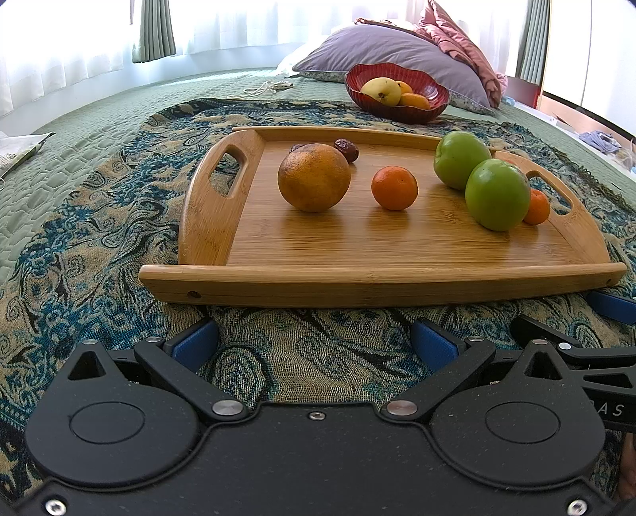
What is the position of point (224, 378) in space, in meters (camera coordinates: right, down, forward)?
(-0.041, 0.057, 0.119)

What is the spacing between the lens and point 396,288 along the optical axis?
0.142m

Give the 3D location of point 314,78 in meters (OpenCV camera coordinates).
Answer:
(-0.008, -0.595, 0.911)

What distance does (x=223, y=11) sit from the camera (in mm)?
1163

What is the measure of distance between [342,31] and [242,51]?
758 millimetres

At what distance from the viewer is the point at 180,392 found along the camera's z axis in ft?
0.206

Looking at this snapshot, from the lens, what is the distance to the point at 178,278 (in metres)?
0.136

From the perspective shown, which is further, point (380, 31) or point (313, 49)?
point (313, 49)

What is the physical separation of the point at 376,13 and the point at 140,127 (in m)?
1.422

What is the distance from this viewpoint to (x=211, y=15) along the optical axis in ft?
3.844

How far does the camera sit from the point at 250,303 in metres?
0.147

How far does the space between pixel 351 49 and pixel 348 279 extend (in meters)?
0.977

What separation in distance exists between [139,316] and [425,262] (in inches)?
6.90

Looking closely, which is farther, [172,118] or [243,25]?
[243,25]

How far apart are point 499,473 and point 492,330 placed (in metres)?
0.130

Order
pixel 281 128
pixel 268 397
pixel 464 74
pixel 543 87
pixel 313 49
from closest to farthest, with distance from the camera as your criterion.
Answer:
pixel 268 397, pixel 281 128, pixel 464 74, pixel 313 49, pixel 543 87

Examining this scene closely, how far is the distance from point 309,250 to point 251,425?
0.449 feet

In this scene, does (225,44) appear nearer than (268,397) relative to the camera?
No

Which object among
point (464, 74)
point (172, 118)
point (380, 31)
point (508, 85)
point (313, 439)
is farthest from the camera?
point (508, 85)

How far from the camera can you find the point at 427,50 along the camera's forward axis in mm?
783

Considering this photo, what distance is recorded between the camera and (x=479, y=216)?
0.682 feet

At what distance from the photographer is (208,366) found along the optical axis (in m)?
0.123

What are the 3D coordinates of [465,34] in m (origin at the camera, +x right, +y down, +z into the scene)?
(0.609, -0.880, 0.858)
